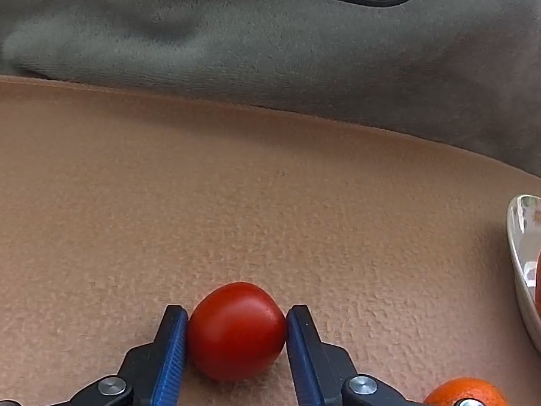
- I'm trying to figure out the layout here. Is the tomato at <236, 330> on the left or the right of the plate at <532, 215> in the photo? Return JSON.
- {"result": "left"}
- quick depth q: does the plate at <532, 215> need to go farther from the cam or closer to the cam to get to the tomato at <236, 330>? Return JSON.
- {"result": "closer"}
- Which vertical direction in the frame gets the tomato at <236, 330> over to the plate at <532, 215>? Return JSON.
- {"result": "up"}
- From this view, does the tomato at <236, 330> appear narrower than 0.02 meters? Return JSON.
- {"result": false}
